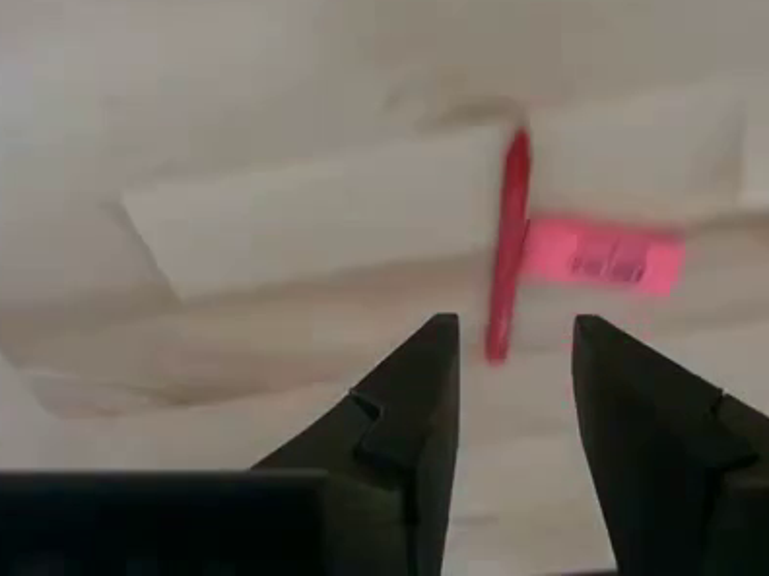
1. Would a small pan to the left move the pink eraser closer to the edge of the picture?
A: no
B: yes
B
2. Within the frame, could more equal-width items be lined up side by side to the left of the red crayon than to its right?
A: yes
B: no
A
